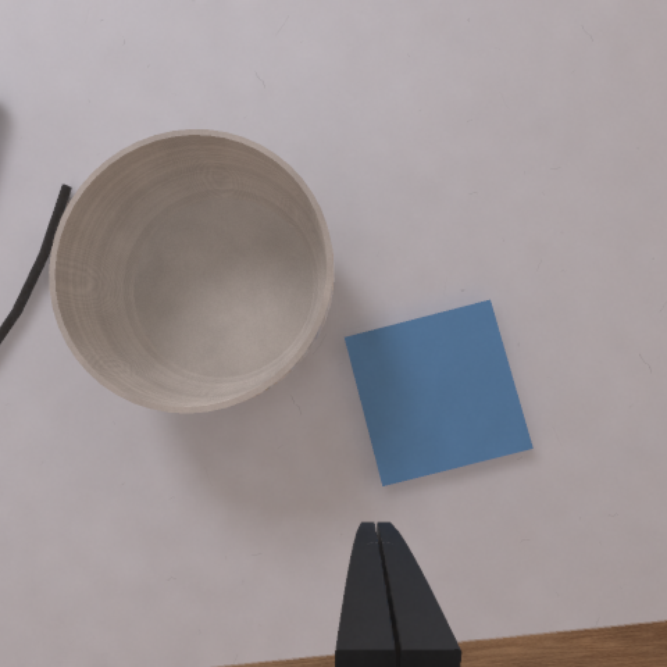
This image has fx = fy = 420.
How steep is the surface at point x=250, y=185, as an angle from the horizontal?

About 66 degrees.

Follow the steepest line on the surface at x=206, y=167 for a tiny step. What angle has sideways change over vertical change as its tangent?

About 15 degrees.

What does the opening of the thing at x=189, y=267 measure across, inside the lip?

About 11.1 cm.

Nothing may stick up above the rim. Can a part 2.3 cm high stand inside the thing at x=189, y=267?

Yes.

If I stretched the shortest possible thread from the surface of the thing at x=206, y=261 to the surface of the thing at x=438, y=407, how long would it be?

About 1.7 cm.

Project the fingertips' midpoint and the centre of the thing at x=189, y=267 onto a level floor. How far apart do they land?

About 11.6 cm.

